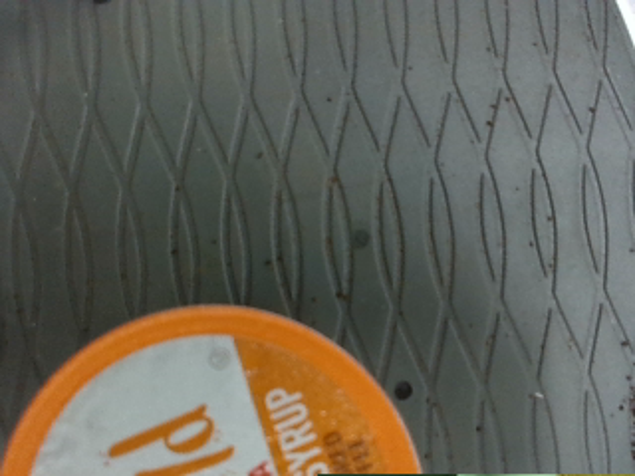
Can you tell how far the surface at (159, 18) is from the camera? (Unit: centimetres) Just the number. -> 11.8
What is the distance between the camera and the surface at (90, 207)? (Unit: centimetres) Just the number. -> 11.6
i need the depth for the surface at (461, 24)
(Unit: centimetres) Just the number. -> 12.1
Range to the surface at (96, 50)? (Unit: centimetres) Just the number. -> 11.8
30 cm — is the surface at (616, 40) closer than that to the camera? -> yes
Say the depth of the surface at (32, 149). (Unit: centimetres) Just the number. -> 11.6
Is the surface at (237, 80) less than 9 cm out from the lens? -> no
